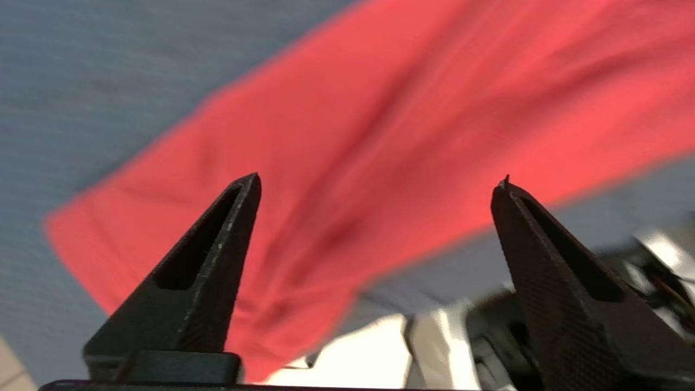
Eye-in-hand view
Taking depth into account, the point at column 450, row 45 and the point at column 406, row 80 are two centimetres apart.
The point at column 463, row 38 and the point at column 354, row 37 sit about five centimetres from each other.
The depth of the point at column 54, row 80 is fifteen centimetres.
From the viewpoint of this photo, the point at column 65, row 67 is fifteen centimetres away.
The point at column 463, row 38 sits fourteen centimetres from the camera.
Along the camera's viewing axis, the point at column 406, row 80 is fifteen centimetres out.
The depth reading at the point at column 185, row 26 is fifteen centimetres.
